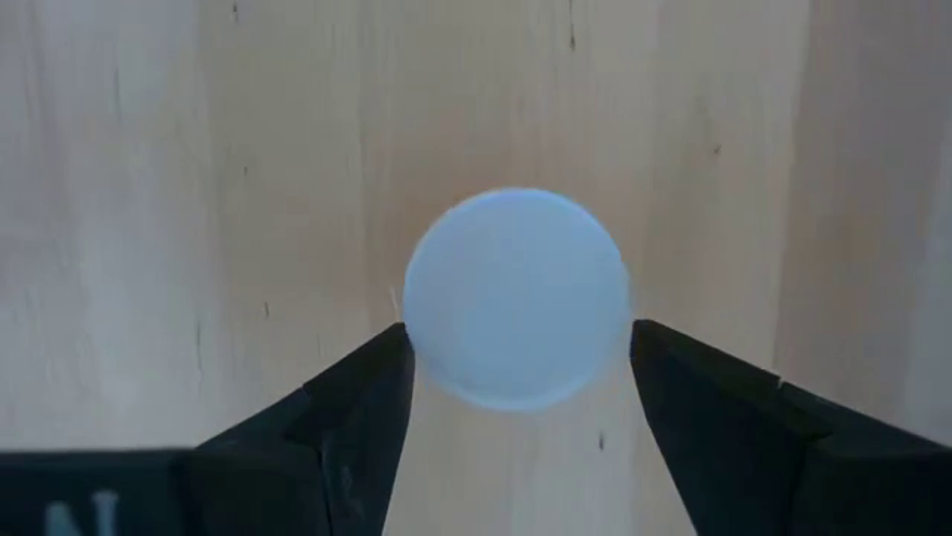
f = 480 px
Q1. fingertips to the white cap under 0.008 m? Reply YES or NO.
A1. NO

